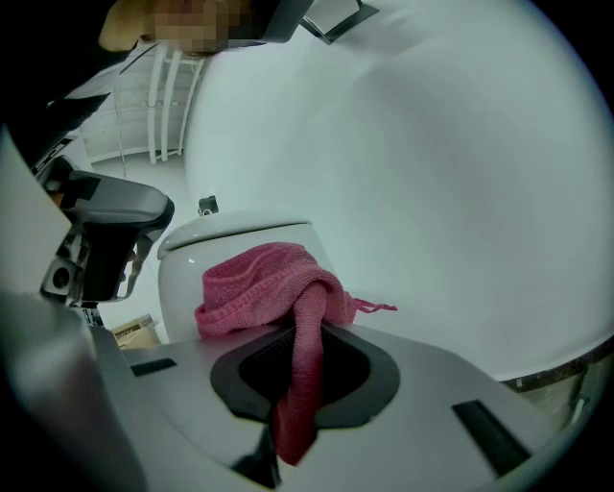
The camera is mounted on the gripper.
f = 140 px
Prompt: Which of pixel <423, 156> and pixel <291, 138> is the camera farther from?
[A] pixel <291, 138>
[B] pixel <423, 156>
Response: [A]

Prompt: Which of pixel <298, 307> and pixel <399, 314> is the camera farther from?
[A] pixel <298, 307>
[B] pixel <399, 314>
Response: [B]

Prompt: Which of pixel <271, 353> and pixel <380, 317> is the camera farther from?
[A] pixel <380, 317>
[B] pixel <271, 353>
Response: [A]

Prompt: How far do you reckon pixel <436, 309> is from pixel <380, 317>?
[A] 43.8 centimetres
[B] 18.8 centimetres
[C] 28.7 centimetres
[D] 12.3 centimetres
Response: [D]

Prompt: What's the length of the vector from pixel <298, 307> to pixel <271, 353>?
[A] 12.5 centimetres
[B] 3.6 centimetres
[C] 8.3 centimetres
[D] 5.4 centimetres
Response: [B]

Prompt: What is the true 3D distance from pixel <291, 138> to pixel <423, 156>?
[A] 59.4 centimetres
[B] 31.5 centimetres
Response: [B]

